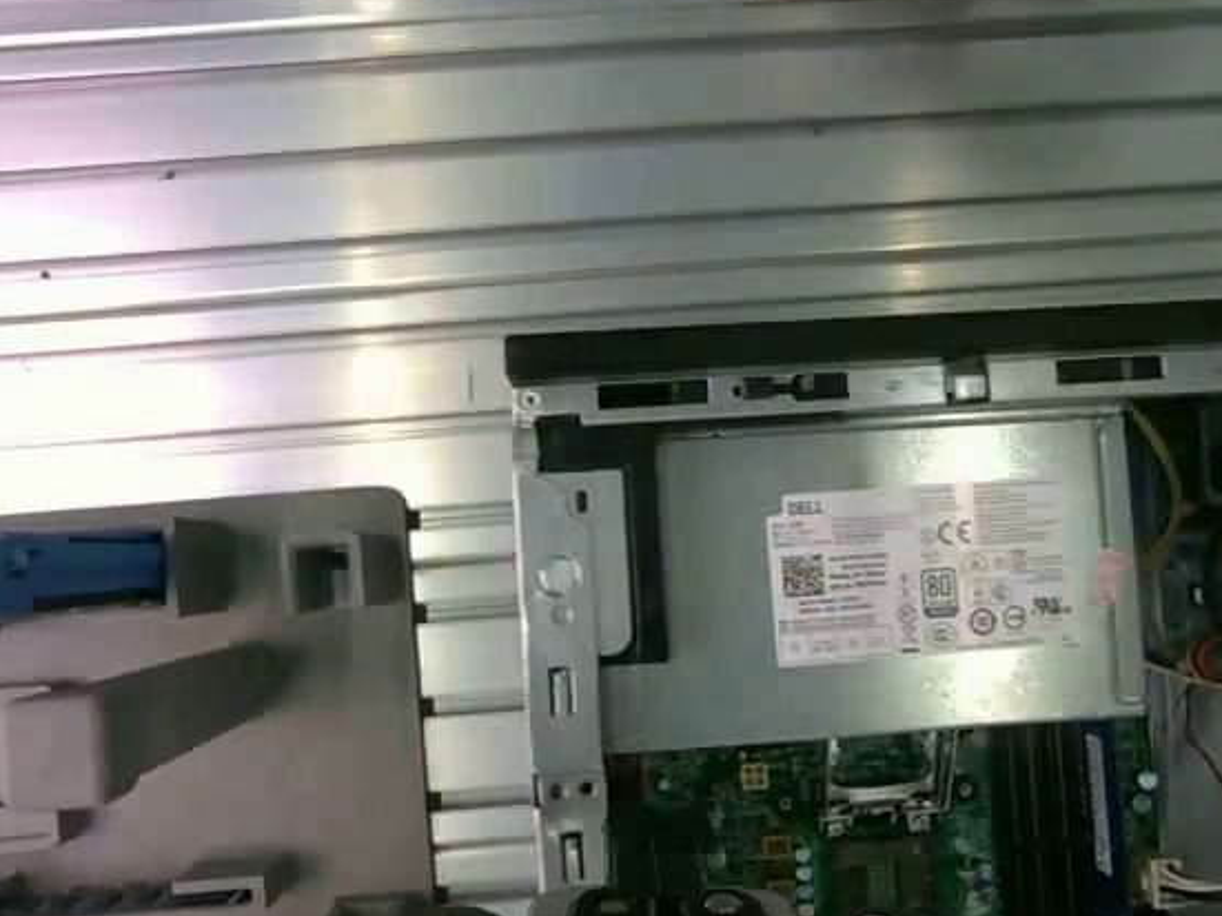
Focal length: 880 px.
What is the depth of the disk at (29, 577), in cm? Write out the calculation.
Physical size ≈ 2.2 cm
Endpoints: (27, 534), (31, 612)
Size in the image = √((31 − 27)² + (612 − 534)²) = 78 px
Depth = focal length × physical size / size in the image = 880 × 2.2 / 78 = 24.8 cm
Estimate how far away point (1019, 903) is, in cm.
35.3
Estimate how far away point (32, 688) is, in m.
0.348
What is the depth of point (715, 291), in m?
0.383
